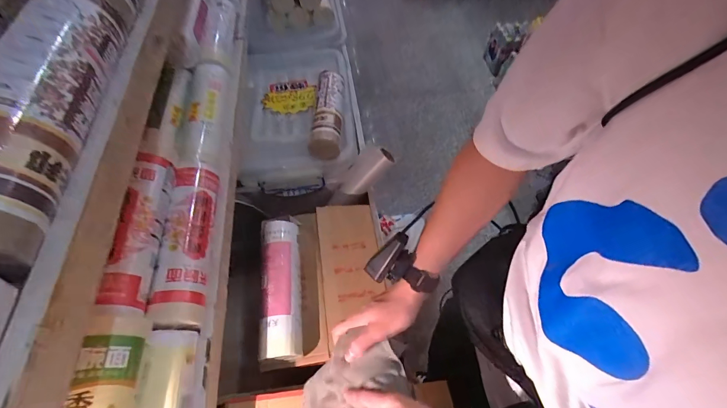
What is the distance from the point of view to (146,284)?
1.269 ft

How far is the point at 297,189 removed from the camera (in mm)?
794

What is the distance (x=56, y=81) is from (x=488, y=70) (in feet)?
7.97

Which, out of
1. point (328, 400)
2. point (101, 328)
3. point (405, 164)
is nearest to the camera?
point (101, 328)

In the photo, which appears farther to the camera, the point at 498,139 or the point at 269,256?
the point at 269,256

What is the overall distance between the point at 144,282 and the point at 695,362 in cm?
49.5

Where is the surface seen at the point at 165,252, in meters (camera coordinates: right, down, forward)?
(-0.252, 0.062, 0.423)

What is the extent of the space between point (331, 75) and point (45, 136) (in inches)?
25.28

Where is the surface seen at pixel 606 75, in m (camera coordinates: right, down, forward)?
(0.189, -0.100, 0.259)

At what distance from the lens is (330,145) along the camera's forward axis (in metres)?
0.71

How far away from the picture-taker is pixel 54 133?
0.22m

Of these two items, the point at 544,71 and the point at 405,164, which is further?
the point at 405,164

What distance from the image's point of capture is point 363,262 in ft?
2.14

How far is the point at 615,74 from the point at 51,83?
410 millimetres

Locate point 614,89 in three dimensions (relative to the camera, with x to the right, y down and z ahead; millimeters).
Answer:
(197, -90, 260)

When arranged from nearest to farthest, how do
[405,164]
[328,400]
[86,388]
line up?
[86,388], [328,400], [405,164]

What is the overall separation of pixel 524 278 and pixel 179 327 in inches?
16.53

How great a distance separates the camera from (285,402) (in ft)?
1.48

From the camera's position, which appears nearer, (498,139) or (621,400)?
(621,400)

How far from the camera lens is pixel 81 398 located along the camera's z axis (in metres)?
0.29

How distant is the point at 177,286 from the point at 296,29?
0.87 meters

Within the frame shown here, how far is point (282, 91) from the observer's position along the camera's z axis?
86.5 cm

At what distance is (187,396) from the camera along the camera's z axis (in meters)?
0.36
